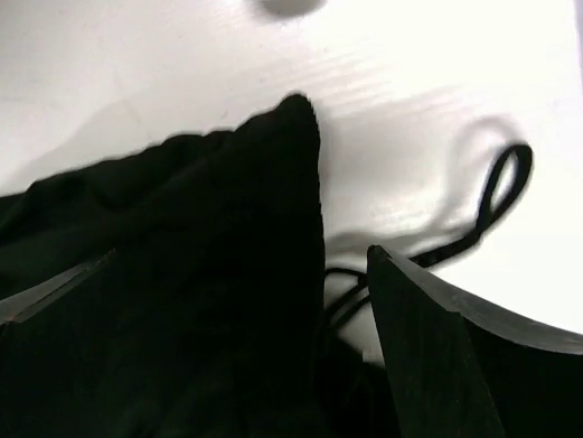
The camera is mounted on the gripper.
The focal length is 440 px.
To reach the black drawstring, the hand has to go right.
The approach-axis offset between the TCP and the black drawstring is 32 mm.
